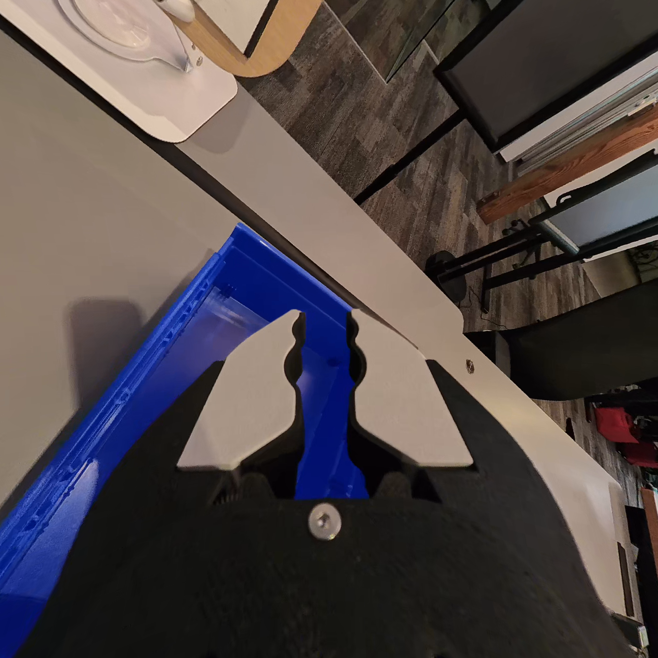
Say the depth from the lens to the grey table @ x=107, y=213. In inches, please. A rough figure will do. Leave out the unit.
10

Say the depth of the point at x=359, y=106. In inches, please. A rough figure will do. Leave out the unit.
72

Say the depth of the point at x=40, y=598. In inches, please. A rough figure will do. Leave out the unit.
7

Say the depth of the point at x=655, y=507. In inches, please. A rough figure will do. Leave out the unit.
41

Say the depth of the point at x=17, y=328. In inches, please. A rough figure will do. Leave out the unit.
8

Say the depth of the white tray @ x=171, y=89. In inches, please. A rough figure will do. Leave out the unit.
12

